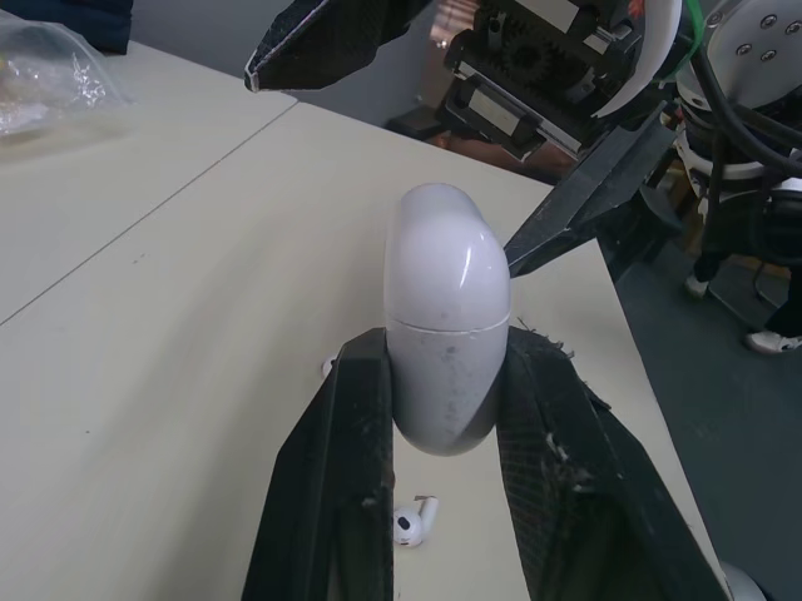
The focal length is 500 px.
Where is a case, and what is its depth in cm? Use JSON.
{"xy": [446, 319], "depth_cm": 7.3}
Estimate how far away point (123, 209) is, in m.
0.34
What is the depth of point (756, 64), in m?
0.20
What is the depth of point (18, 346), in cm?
22.9
